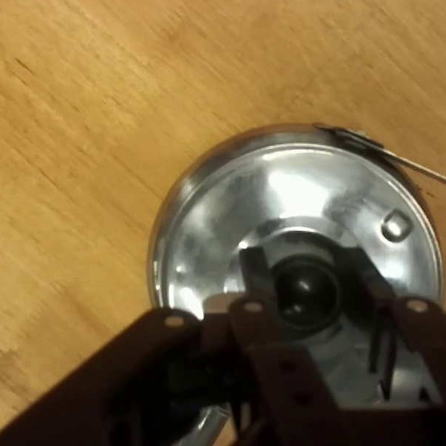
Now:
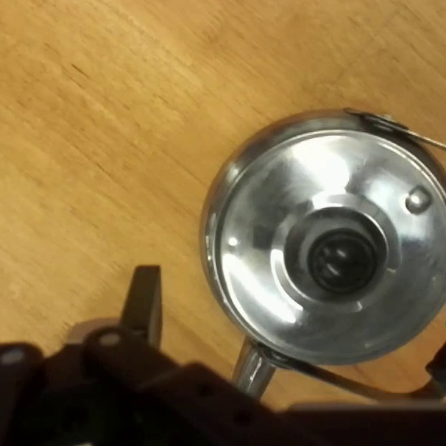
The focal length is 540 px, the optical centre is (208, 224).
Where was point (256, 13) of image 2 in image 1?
[220, 11]
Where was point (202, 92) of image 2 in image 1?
[158, 94]
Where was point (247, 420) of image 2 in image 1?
on the gripper
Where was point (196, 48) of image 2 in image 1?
[154, 46]
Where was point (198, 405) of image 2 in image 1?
on the gripper
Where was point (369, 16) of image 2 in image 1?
[341, 18]
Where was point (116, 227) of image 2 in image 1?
[59, 241]
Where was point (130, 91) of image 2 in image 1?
[79, 90]
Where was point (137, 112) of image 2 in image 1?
[87, 113]
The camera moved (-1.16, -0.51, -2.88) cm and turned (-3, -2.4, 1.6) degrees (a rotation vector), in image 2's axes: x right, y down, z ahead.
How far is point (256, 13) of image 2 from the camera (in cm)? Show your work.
Same point in image 1: (220, 11)
Lens distortion: small
Without the rotation = (220, 11) rotated by (3, 2.4, -1.6) degrees = (237, -23)
Shift in y = -23 - 13 = -36 px
Pixels from centre = -23 - 224 = -247 px
Depth = (focal length * move down - pixels from centre * move ahead) / shift = (540 * (-0.51) - (-247) * (-2.88)) / (-36) = (-275.4 - 711.36) / (-36) = -986.76 / (-36) = 27.4 cm
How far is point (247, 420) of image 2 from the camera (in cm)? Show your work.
Same point in image 1: it moves with the camera, so can't triangulate
Depth by eye ~ 8.4 cm
